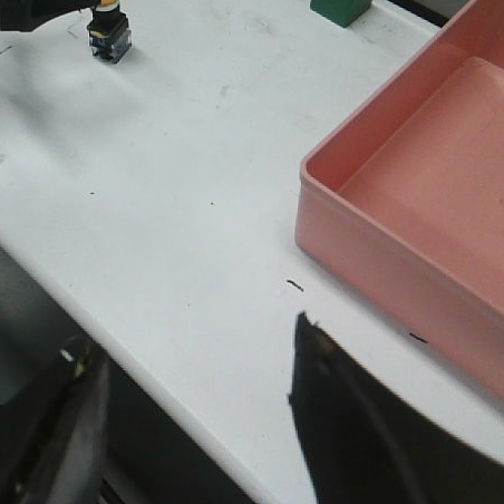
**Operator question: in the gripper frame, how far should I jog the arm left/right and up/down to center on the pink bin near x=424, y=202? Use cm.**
19.7cm right; 7.7cm down

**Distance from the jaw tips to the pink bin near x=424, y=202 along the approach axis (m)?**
0.350m

